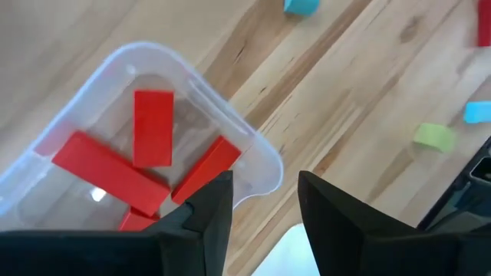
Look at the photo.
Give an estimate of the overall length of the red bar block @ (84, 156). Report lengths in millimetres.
Around 87 mm.
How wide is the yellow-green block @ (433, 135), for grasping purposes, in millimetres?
Around 30 mm.
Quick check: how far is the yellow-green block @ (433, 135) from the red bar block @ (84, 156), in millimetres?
Around 389 mm.
